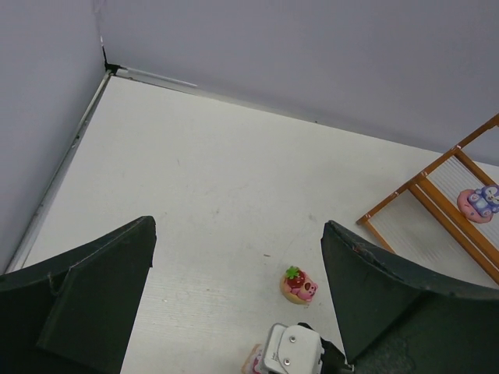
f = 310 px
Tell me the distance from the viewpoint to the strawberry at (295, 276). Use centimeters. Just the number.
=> 50.9
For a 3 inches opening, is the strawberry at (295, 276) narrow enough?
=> Yes
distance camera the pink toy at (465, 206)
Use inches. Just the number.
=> 19.6
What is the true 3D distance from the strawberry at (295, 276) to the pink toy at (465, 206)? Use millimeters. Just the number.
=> 303
